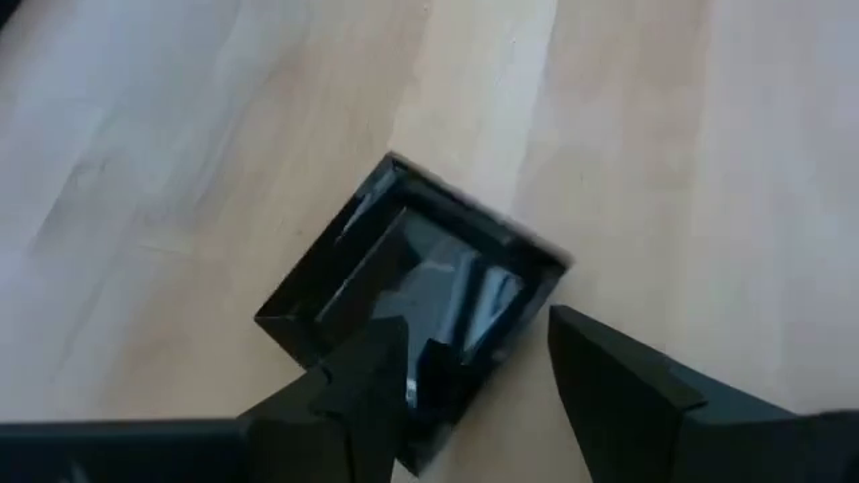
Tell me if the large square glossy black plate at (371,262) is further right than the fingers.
No
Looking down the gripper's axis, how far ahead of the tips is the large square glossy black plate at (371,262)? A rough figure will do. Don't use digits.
Two centimetres
